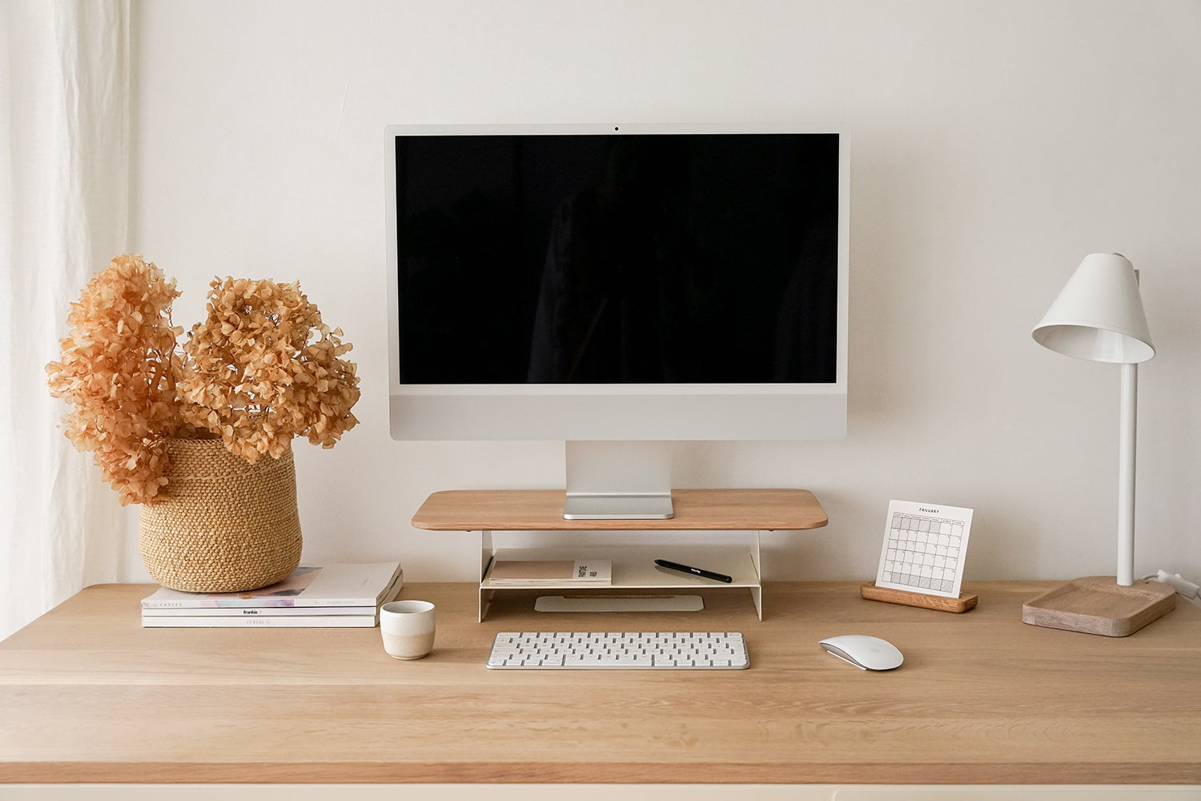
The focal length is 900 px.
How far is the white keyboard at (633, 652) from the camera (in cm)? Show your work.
Edges: (490, 650), (747, 650)
Actual size parallel to the image plane ≈ 36.2 cm
Size in pixels = 747 − 490 = 257 px
Distance from the camera = focal length × actual size ÷ size in pixels = 900 × 36.2 ÷ 257 = 126.8 cm
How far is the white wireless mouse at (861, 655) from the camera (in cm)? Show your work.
Edges: (822, 648), (902, 654)
Actual size parallel to the image plane ≈ 11.1 cm
Size in pixels = √((902 − 822)² + (654 − 648)²) = 80 px
Distance from the camera = focal length × actual size ÷ size in pixels = 900 × 11.1 ÷ 80 = 124.9 cm
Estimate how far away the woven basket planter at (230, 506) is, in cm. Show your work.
Edges: (139, 519), (299, 519)
Actual size parallel to the image plane ≈ 25.5 cm
Size in pixels = 299 − 139 = 160 px
Distance from the camera = focal length × actual size ÷ size in pixels = 900 × 25.5 ÷ 160 = 143.4 cm
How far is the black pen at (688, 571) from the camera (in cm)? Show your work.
Edges: (653, 561), (732, 580)
Actual size parallel to the image plane ≈ 13.6 cm
Size in pixels = √((732 − 653)² + (580 − 561)²) = 81 px
Distance from the camera = focal length × actual size ÷ size in pixels = 900 × 13.6 ÷ 81 = 151.1 cm
